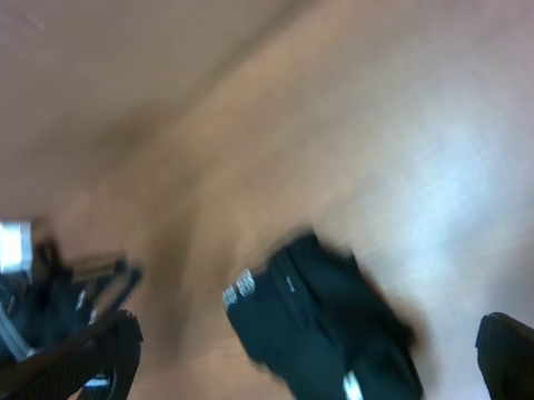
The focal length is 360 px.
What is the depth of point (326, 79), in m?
0.48
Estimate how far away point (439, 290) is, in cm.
40.6
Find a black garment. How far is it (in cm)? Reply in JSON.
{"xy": [319, 329], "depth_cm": 38.7}
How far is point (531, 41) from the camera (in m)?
0.38
